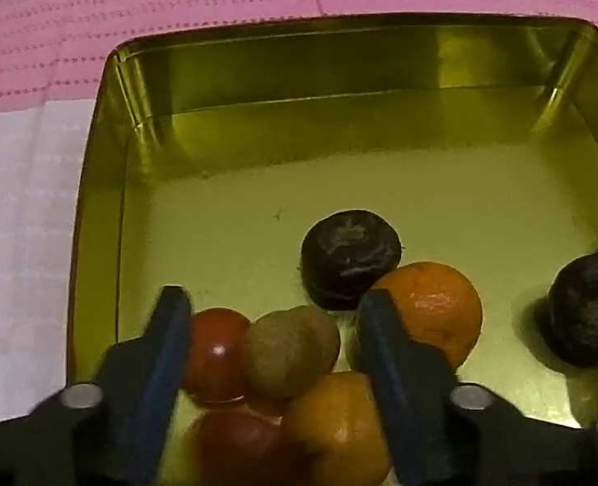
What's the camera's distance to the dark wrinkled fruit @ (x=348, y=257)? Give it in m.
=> I'd say 0.168 meters.
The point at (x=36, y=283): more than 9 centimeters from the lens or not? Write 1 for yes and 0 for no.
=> 1
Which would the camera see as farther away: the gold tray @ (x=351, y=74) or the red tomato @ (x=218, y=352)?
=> I think the gold tray.
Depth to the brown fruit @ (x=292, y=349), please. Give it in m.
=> About 0.135 meters.
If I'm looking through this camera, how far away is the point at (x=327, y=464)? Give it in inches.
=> It's roughly 5.1 inches from the lens.
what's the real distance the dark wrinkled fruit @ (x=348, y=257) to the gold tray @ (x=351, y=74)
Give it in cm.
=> The distance is about 9.9 centimeters.
